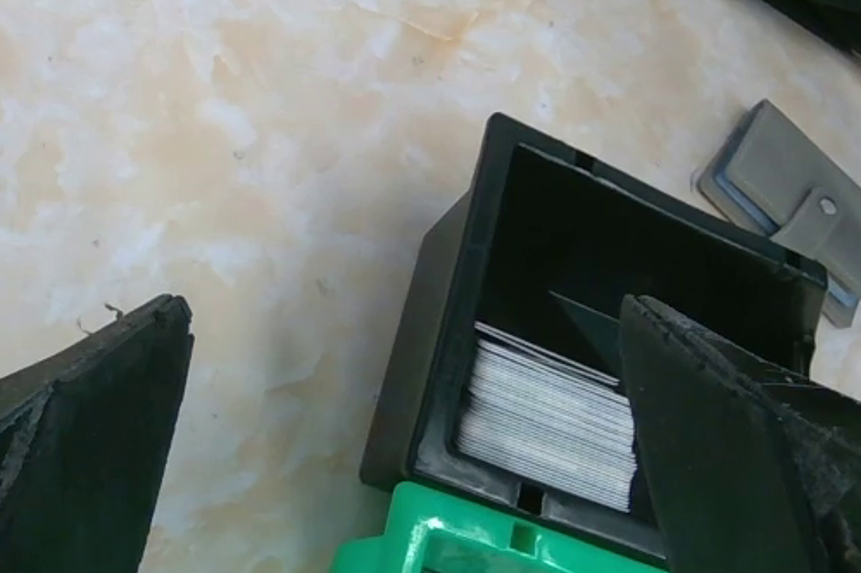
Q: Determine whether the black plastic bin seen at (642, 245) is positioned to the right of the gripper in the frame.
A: Yes
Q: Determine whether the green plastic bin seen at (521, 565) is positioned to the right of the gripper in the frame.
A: Yes
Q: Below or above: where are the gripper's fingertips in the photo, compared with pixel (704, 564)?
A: Above
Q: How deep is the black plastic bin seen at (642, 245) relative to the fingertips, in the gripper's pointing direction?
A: About 89 mm
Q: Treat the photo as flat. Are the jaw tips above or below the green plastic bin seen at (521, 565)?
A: Above
